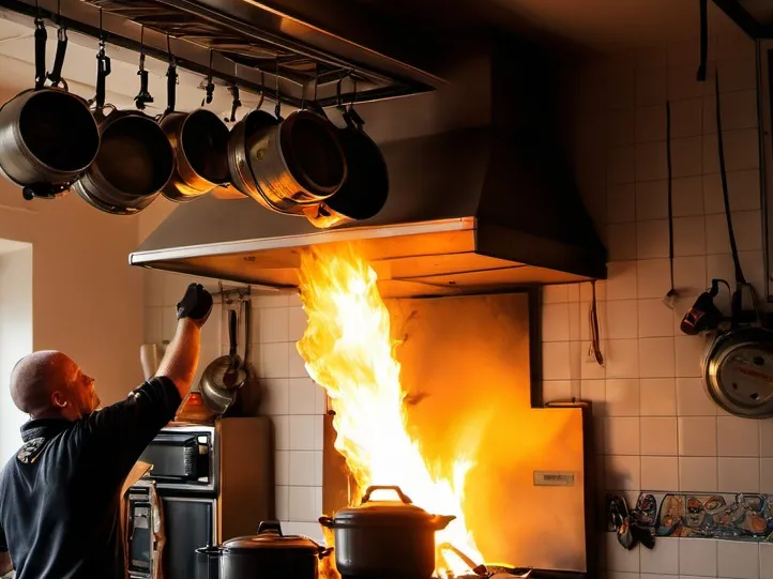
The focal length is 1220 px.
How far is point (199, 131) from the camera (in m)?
2.924
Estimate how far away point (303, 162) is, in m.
2.893
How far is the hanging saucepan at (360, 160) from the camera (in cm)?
326.2
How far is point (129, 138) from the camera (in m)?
2.723
